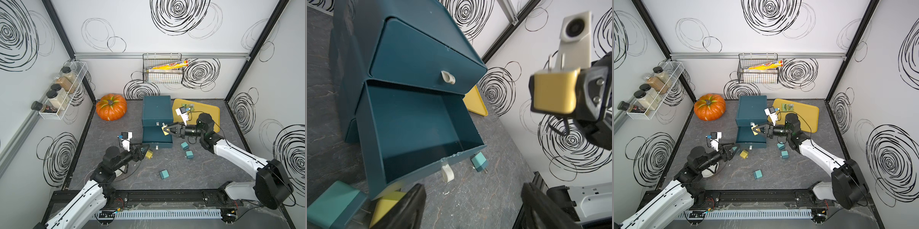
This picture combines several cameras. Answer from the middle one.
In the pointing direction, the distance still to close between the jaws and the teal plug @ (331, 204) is 1.3 inches.
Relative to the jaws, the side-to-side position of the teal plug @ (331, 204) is 7.0 inches to the left.
